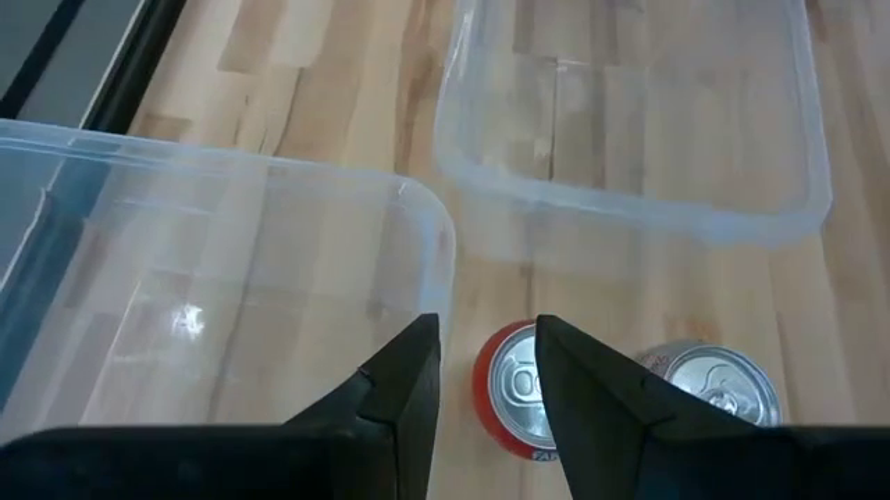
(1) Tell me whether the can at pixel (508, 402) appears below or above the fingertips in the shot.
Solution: below
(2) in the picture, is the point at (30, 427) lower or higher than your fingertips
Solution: lower
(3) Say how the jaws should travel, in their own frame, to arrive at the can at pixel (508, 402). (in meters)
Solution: right by 0.015 m; down by 0.071 m; forward by 0.065 m
